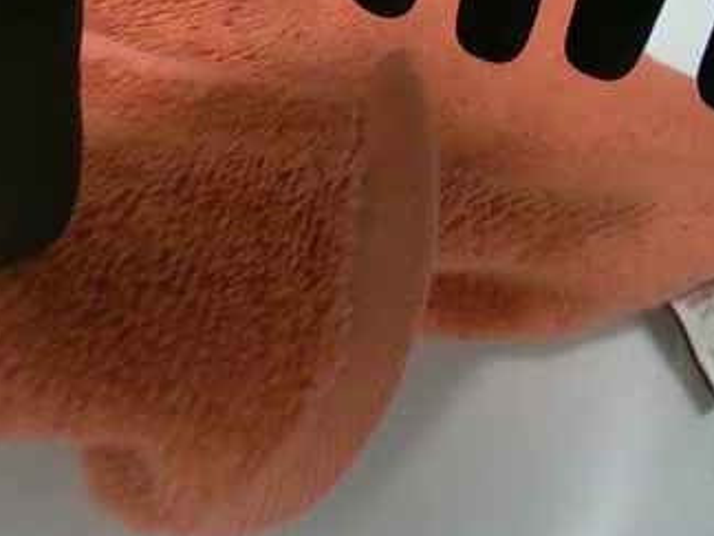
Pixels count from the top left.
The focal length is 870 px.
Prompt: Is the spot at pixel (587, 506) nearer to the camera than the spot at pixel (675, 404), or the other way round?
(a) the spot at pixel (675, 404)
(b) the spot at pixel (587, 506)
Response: b

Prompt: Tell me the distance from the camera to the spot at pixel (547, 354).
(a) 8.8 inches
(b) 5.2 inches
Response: a

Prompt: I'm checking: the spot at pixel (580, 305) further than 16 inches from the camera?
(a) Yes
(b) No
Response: b

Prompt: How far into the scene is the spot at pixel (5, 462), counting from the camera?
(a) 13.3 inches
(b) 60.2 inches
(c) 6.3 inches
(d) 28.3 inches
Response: c

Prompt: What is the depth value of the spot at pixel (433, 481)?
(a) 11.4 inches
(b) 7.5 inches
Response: b

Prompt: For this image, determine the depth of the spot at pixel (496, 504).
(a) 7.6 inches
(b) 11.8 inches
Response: a

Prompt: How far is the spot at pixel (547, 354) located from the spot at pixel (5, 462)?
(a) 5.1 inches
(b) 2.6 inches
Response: a

